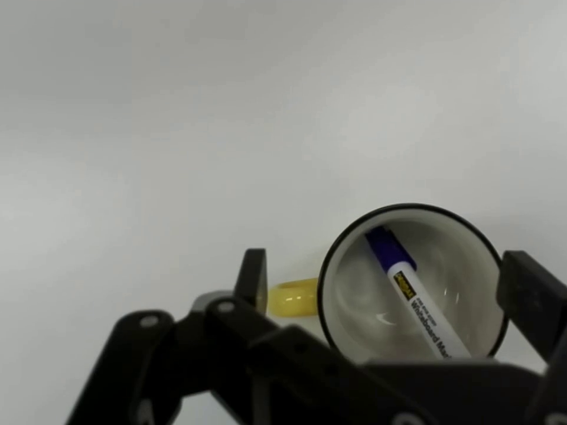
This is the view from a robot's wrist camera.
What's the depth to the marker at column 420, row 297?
It's roughly 23 centimeters from the lens.

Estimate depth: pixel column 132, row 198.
Pixel column 132, row 198 sits about 32 centimeters away.

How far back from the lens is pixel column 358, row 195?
Roughly 30 centimeters.

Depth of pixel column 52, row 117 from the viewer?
33 centimeters from the camera.

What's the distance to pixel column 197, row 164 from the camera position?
About 32 centimeters.

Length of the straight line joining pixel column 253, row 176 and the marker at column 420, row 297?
I'd say 14 centimeters.

